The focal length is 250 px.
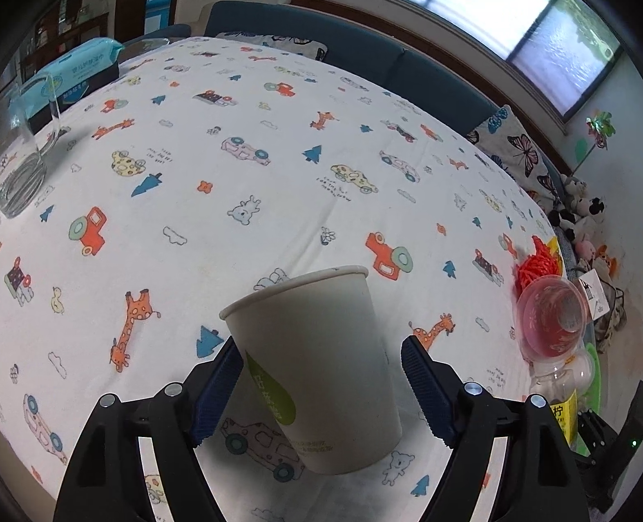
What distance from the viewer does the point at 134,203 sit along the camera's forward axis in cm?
15.0

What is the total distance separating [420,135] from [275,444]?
40.5 cm

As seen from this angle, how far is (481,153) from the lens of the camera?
0.410 m

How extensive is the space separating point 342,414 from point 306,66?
484 millimetres

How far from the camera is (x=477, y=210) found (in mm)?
283

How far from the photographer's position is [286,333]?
0.280 ft

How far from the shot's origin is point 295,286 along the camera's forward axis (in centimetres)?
8.7

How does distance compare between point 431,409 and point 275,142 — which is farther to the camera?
point 275,142

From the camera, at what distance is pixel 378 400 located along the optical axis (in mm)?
90

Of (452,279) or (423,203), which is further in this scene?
(423,203)

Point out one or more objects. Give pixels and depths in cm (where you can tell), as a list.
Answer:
- printed tablecloth (240, 192): 18.3 cm
- glass jug (19, 159)
- white paper cup (318, 372): 8.4 cm

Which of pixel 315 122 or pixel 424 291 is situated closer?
pixel 424 291

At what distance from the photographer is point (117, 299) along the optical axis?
0.118 meters

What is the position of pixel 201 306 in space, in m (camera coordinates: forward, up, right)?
(0.135, -0.027, -0.071)

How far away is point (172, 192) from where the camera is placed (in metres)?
0.165

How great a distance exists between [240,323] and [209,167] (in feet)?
0.503

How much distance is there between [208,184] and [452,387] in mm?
203

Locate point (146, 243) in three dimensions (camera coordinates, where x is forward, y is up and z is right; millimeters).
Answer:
(141, 14, -119)
